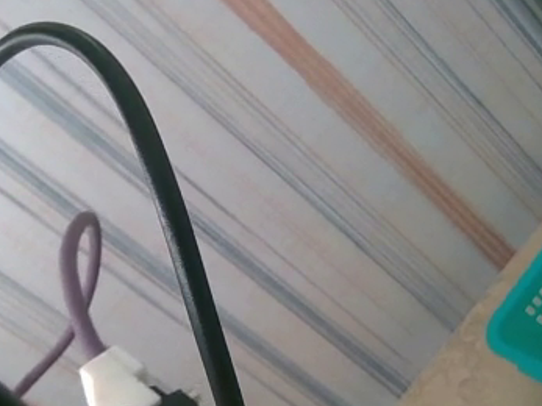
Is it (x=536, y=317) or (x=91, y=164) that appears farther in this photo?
(x=91, y=164)

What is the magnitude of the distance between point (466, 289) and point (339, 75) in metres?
0.335

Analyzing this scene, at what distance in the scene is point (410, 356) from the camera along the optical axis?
0.819 meters

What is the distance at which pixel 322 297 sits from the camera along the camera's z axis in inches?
30.41

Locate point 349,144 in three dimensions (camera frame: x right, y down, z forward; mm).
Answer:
(94, -70, 757)

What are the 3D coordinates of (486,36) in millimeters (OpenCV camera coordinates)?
(267, -205, 789)

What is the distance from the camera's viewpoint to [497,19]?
0.790 meters

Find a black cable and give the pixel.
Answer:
(186, 259)

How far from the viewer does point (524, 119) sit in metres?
0.822

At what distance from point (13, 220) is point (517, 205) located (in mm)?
636

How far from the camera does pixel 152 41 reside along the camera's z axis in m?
0.676

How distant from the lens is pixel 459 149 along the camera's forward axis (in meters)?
0.801

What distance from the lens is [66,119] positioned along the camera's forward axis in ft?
2.168

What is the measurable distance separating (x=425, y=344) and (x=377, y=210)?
20.1 centimetres

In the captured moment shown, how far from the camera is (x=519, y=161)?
82.8 centimetres

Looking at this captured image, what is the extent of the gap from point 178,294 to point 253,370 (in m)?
0.140

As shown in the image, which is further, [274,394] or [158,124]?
[274,394]
